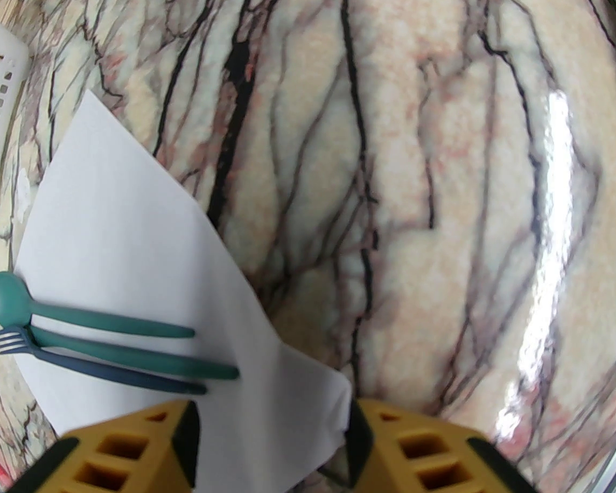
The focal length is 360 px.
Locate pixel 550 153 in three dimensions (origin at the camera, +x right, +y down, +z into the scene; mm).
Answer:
(72, -26, 84)

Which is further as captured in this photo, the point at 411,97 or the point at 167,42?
the point at 167,42

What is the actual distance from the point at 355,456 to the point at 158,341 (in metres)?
0.086

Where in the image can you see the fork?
(9,341)

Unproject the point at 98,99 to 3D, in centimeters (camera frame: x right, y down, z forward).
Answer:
(-10.2, -7.3, 14.5)

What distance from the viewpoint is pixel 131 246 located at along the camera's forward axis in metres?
0.135

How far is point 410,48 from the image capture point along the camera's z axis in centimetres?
9.7

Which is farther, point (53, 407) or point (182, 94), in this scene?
point (53, 407)

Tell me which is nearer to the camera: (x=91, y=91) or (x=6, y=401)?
(x=91, y=91)

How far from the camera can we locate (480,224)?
9.3 cm

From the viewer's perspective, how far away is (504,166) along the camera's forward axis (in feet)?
0.293

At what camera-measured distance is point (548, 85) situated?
82mm

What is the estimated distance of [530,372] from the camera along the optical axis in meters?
0.087

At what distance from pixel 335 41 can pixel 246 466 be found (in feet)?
0.518

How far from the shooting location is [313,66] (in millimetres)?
108

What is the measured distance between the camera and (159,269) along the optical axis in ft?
0.426

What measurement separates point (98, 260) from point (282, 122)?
4.03 inches

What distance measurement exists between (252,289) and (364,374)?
45 millimetres
